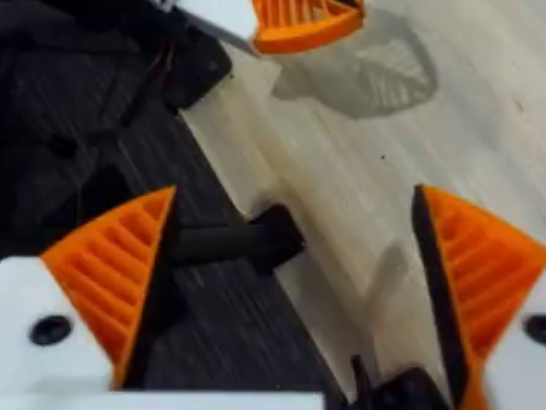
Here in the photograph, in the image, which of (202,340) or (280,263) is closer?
(280,263)

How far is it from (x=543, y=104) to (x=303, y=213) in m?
0.203

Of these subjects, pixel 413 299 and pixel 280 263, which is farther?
pixel 280 263

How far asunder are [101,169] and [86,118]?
0.517 ft

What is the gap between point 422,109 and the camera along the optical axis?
0.435m

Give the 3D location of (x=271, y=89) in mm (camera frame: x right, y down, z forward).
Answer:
(-1, -103, 492)

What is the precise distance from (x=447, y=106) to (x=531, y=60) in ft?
0.219

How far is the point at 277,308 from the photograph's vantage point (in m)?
1.323

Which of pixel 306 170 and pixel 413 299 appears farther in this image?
pixel 306 170

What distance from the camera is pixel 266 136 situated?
19.41 inches

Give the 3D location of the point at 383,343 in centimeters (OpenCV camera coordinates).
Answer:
(8.7, 10.9, 44.6)

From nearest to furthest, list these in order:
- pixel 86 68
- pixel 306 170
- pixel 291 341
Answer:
pixel 306 170 < pixel 291 341 < pixel 86 68

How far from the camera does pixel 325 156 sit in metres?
0.469

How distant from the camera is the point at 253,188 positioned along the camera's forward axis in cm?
49.8

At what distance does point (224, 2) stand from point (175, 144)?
118.0cm

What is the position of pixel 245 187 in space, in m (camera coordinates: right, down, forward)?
(-0.025, -0.016, 0.501)

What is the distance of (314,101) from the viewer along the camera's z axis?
0.474 meters

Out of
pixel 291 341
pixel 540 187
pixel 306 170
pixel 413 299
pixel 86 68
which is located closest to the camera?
pixel 540 187

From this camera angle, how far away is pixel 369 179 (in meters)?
0.452

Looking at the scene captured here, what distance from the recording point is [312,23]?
28.8 centimetres

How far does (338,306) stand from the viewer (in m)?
0.462

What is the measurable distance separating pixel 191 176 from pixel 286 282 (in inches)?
38.77

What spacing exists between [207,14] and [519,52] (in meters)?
0.241
